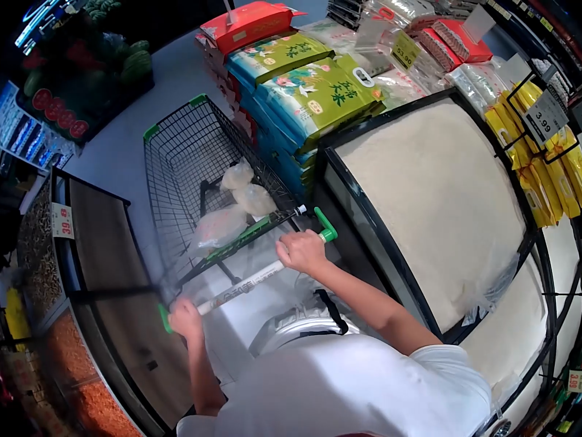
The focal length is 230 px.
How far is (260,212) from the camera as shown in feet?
3.557

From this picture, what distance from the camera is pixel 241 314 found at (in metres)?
1.437

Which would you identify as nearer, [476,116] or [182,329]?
[182,329]

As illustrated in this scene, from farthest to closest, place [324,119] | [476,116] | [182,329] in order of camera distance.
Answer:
1. [476,116]
2. [324,119]
3. [182,329]

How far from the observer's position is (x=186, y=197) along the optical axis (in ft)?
3.556

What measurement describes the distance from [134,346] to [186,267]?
69.8 cm

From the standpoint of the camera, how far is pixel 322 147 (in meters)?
0.681

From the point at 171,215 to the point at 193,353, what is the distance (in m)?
0.625

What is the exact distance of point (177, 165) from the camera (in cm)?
112.2

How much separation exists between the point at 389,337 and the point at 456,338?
16.54 inches

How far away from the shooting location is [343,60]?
726mm

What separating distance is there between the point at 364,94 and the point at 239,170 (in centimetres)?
62.4

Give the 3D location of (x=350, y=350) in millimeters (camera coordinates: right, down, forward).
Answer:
(77, 172, 250)

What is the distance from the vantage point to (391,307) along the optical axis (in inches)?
14.37

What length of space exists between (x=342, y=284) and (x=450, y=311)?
0.512 metres

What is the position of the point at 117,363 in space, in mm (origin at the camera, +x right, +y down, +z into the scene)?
(-921, 740, 714)

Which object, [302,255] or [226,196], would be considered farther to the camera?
[226,196]

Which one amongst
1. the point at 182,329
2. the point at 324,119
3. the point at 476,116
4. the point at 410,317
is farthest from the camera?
the point at 476,116

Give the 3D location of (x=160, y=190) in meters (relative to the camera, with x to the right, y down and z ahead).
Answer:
(-0.559, -0.123, 0.841)

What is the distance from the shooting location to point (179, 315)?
0.480 meters

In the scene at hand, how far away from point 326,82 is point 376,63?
22.33 inches

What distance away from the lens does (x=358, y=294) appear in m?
0.419
